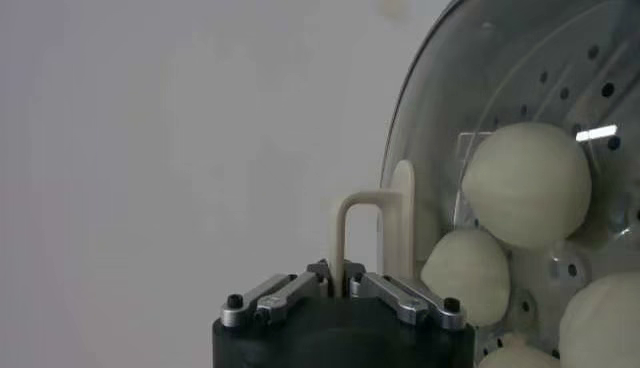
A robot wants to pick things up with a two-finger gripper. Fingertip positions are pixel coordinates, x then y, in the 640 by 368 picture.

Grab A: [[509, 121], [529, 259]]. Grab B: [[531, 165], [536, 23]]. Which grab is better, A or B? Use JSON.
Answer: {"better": "A", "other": "finger_hits_object"}

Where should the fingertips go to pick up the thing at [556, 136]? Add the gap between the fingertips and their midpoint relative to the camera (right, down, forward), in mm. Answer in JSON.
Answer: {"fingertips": [[529, 262], [530, 108]], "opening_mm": 90, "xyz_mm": [122, -1, 191]}

